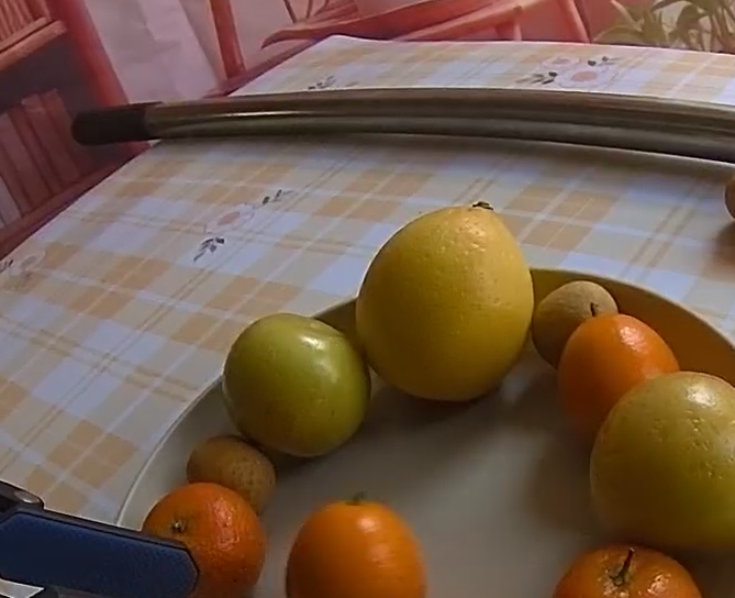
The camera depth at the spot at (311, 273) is 0.39m.
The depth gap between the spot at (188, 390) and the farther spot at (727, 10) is 0.67m.
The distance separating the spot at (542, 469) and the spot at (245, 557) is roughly 0.09m.
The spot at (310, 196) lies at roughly 0.46m from the camera.
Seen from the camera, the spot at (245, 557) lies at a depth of 0.22m.
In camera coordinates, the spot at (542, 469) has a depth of 0.24m.
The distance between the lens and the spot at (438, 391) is 0.25m.
